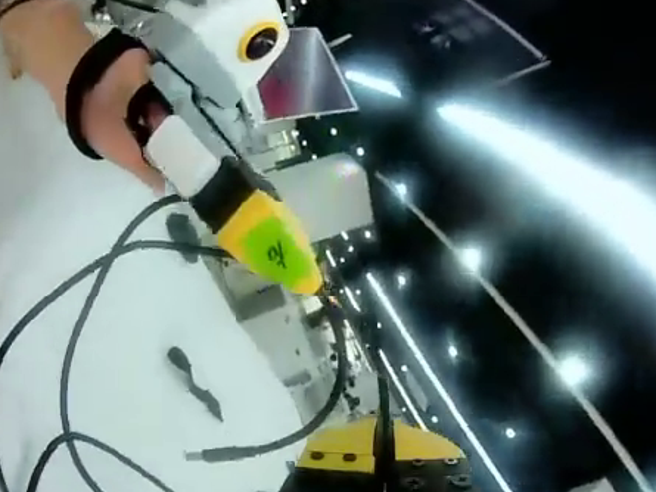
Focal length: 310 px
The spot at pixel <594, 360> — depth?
1.78 m
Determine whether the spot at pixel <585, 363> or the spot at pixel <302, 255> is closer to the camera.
The spot at pixel <302, 255>
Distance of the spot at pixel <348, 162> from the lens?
4.85 m
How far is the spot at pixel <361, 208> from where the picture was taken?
4.83 m
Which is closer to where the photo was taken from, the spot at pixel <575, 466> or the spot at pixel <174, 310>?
The spot at pixel <174, 310>
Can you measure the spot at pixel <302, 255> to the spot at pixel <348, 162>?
4.91 m
